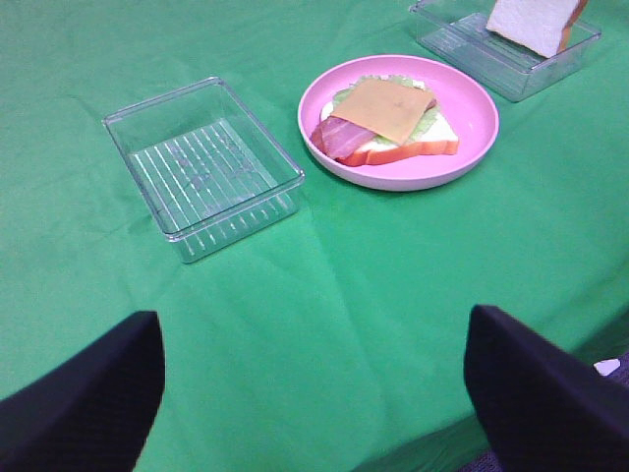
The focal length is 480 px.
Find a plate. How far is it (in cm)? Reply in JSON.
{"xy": [468, 107], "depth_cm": 54.6}
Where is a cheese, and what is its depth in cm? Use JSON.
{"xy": [385, 107], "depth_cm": 52.3}
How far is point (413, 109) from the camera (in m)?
0.522
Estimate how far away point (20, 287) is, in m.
0.428
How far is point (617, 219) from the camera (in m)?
0.456
